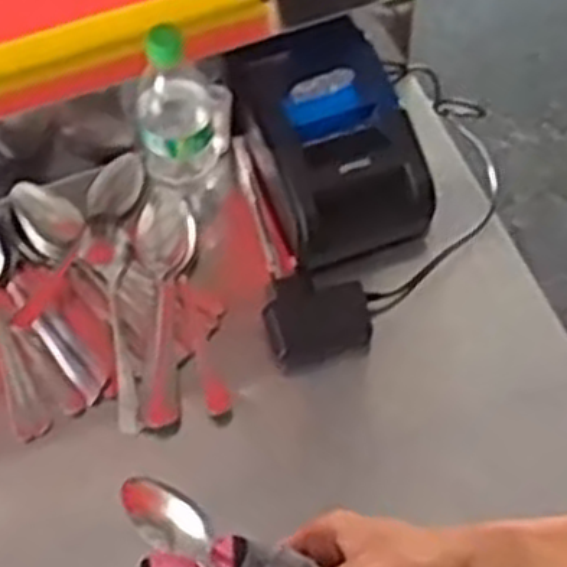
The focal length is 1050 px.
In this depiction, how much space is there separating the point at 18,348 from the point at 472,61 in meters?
1.41

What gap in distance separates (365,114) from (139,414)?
271mm

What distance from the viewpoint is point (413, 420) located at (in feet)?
2.45

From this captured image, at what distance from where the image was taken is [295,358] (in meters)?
0.76

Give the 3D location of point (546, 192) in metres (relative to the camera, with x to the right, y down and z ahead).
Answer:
(0.474, -0.164, 1.877)

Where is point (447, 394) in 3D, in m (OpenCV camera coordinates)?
(0.117, 0.079, 0.751)

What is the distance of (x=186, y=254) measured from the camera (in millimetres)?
789

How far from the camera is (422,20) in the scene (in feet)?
6.57

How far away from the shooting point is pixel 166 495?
577mm

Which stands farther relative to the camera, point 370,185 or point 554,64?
point 554,64

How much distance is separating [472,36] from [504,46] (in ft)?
0.22

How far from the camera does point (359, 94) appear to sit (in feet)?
2.58

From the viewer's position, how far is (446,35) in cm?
198.7

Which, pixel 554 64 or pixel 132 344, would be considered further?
pixel 554 64

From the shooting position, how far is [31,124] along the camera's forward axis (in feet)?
2.68

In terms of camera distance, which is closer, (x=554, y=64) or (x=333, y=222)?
(x=333, y=222)

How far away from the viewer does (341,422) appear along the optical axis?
744mm

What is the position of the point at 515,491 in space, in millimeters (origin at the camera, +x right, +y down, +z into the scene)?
(160, 142, 727)

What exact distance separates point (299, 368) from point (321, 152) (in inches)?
6.37

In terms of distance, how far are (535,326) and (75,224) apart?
0.35 meters

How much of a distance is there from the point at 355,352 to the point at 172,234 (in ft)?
0.52
